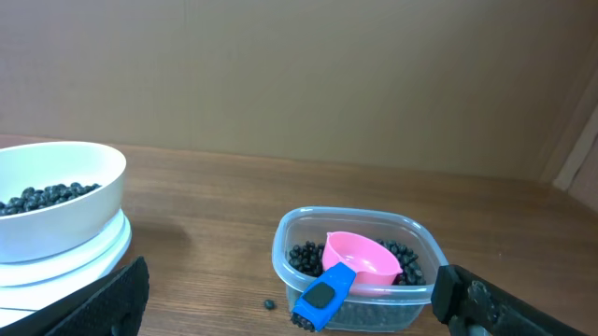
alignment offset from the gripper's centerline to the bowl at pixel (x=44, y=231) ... left: 22 centimetres; down: 9 centimetres
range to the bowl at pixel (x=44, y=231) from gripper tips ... 27 centimetres
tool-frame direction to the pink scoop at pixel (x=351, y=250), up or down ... down
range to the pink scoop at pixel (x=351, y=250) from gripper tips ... 24 centimetres
